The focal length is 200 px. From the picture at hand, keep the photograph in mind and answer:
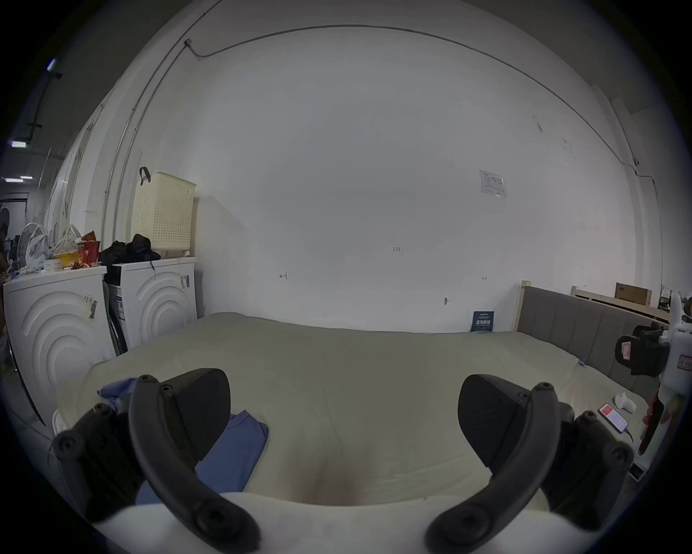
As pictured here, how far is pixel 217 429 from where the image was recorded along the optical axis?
6.1cm

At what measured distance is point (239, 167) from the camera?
1097 millimetres

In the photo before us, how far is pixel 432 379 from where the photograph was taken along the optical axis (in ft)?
2.014

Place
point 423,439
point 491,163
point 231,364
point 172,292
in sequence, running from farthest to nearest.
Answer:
point 491,163, point 172,292, point 231,364, point 423,439

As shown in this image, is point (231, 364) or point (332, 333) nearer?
point (231, 364)

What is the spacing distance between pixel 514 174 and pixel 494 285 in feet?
2.722

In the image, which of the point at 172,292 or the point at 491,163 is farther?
the point at 491,163

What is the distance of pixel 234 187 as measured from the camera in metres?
1.116

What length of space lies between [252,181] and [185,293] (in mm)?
803

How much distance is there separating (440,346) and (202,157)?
1.974 meters

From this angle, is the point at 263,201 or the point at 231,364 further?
the point at 263,201

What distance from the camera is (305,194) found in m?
1.104

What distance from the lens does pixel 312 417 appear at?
42.9 centimetres

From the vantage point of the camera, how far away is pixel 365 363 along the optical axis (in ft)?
2.435

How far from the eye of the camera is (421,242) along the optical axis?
1.111 meters

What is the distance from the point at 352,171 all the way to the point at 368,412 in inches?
45.05

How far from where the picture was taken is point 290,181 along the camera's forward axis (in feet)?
3.599

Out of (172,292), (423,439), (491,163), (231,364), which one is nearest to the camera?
(423,439)

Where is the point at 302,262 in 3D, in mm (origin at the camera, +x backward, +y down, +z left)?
(-1151, -87, 249)

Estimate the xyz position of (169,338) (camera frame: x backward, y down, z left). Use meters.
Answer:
(-0.679, 0.276, 0.806)

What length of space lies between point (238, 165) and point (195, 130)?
2.236 ft

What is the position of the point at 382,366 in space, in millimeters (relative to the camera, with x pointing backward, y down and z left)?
(-716, 335, -136)

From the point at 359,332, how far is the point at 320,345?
280 millimetres
